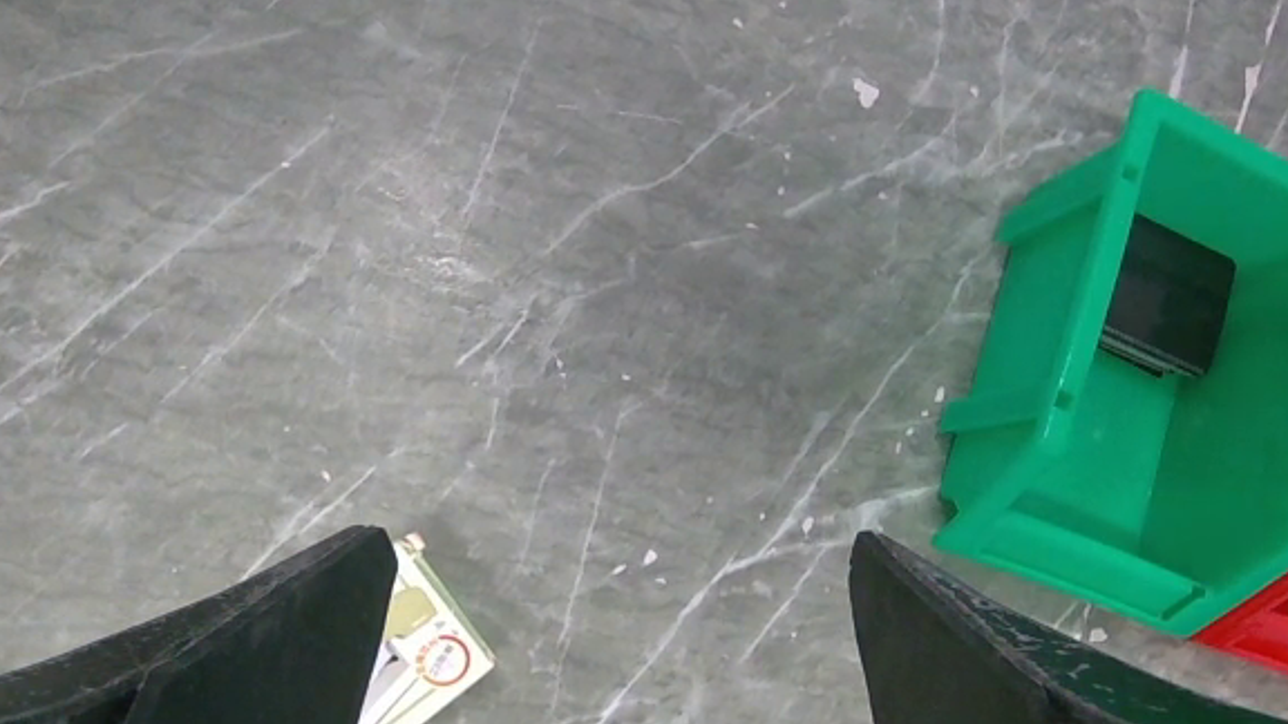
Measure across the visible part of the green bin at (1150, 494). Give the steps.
Real size ≈ 18.4 cm
Opposite edges: (1095, 600), (1234, 134)
Size in pixels = sqrt((1234 - 1095)^2 + (600 - 134)^2) = 486 px
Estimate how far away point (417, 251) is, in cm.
33.7
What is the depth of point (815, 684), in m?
0.357
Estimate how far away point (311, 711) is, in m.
0.124
